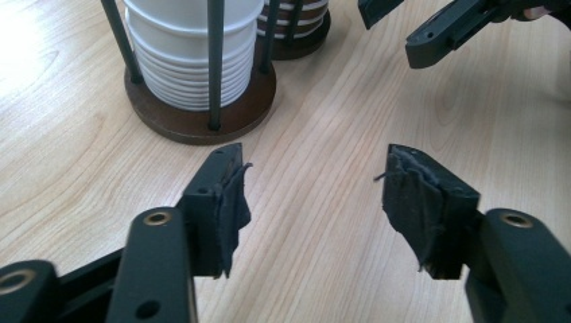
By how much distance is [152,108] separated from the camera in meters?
0.20

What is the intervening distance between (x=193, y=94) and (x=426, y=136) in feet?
0.61

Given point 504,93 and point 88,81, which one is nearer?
point 88,81

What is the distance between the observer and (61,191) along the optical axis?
0.557 feet

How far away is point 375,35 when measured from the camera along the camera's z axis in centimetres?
29.3

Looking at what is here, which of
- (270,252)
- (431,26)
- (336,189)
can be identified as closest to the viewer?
(431,26)

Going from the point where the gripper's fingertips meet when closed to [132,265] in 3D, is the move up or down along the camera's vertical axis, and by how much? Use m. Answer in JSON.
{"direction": "down", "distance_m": 0.018}

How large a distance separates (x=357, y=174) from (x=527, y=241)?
0.15 m

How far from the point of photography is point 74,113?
0.635 feet

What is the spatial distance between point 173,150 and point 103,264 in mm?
138

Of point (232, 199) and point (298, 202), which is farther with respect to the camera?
point (298, 202)

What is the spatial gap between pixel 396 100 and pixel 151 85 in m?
0.20

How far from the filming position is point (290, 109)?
23.0 centimetres

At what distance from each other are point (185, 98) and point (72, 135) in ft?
0.25

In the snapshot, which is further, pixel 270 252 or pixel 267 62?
pixel 267 62

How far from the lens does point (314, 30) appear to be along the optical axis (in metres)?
0.25

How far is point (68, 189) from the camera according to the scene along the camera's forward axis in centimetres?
17.1

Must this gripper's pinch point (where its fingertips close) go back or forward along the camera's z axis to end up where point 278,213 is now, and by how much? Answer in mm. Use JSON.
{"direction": "forward", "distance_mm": 78}

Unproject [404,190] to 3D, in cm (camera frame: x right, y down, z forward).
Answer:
(3.8, 0.9, 9.4)

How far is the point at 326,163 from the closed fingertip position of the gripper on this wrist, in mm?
104

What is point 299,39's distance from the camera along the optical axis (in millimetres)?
247

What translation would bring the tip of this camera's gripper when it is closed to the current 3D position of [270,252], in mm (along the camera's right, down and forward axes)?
(-19, 53, 66)

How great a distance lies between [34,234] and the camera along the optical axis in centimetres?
15.7

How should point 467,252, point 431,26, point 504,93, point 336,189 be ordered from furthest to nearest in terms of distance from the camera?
point 504,93
point 336,189
point 431,26
point 467,252

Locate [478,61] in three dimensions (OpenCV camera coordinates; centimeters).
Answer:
(20.5, -10.7, 30.8)

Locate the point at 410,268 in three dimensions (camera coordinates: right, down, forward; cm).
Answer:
(8.1, 7.0, 19.0)

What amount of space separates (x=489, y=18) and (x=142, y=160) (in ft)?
0.71
